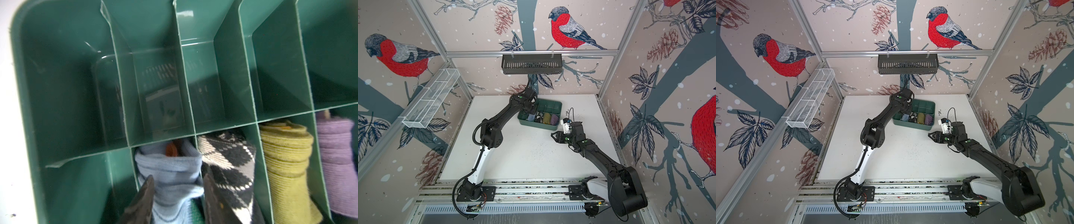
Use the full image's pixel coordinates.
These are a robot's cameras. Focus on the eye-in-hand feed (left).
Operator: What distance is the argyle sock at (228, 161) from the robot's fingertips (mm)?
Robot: 45 millimeters
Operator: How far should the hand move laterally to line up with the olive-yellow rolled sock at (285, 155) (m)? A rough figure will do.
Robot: 0.09 meters to the right
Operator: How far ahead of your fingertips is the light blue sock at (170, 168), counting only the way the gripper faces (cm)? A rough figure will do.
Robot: 1 centimeter
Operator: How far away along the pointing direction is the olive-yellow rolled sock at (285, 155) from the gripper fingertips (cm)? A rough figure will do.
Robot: 2 centimeters
